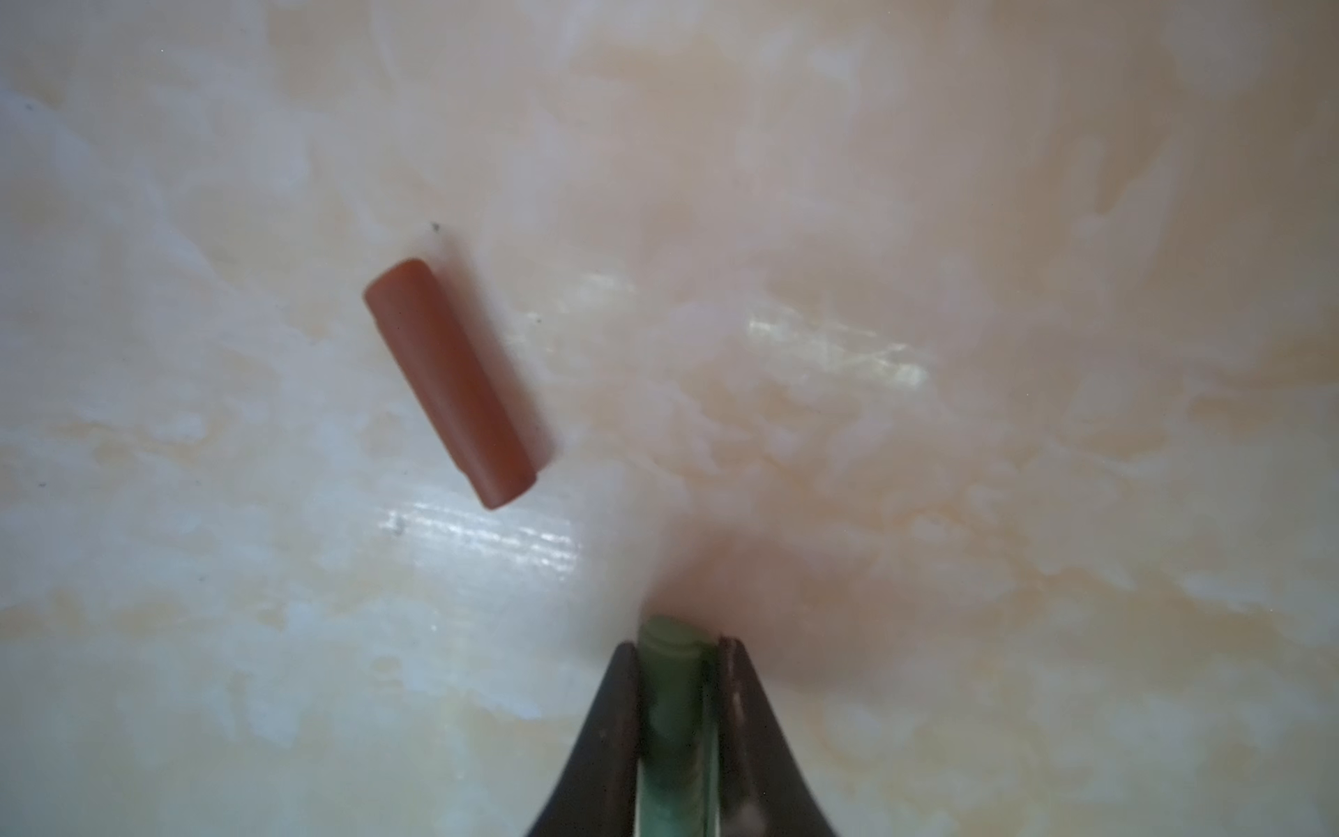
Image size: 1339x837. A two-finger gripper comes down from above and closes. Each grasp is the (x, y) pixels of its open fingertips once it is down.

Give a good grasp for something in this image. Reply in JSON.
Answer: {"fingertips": [[370, 213], [543, 540]]}

